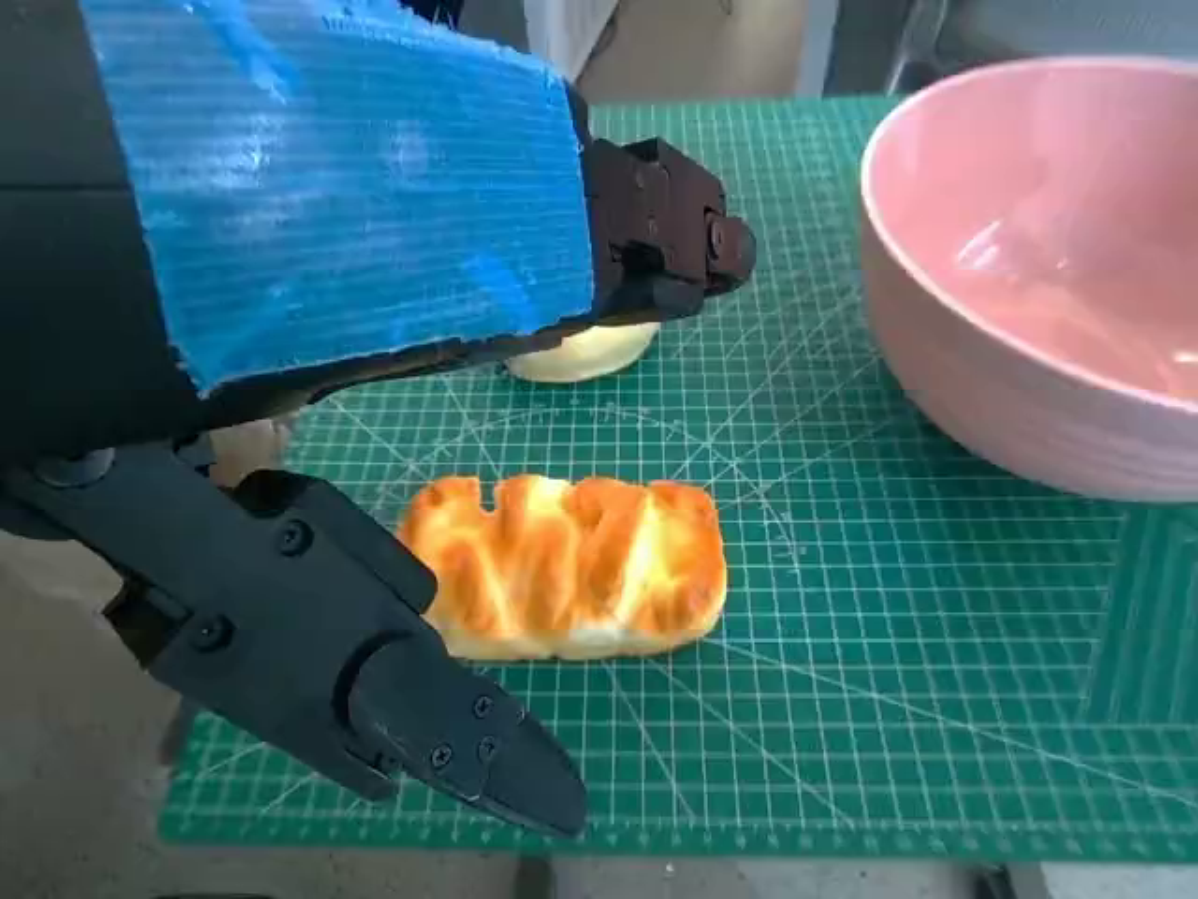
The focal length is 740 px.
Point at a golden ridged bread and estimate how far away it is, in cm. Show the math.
Location: (566, 562)
Edge pixels: (560, 479), (564, 661)
Size in the image = sqrt((564 - 560)^2 + (661 - 479)^2) = 182 px
Actual size ≈ 6.0 cm
Depth = focal length * actual size / size in the image = 740 * 6.0 / 182 = 24.4 cm
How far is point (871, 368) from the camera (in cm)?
32.9
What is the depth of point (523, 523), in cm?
23.9
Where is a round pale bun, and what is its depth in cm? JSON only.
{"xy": [581, 351], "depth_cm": 31.1}
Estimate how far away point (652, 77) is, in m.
1.718
